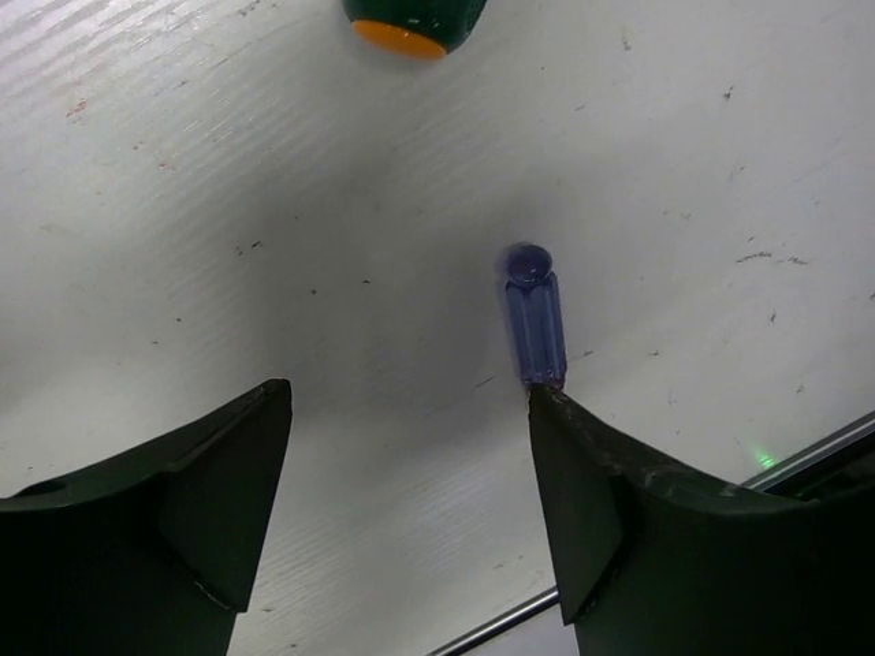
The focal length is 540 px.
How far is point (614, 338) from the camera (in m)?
0.209
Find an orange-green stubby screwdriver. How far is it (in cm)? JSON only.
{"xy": [417, 28], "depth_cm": 10.9}
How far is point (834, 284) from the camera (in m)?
0.224
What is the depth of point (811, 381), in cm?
25.6
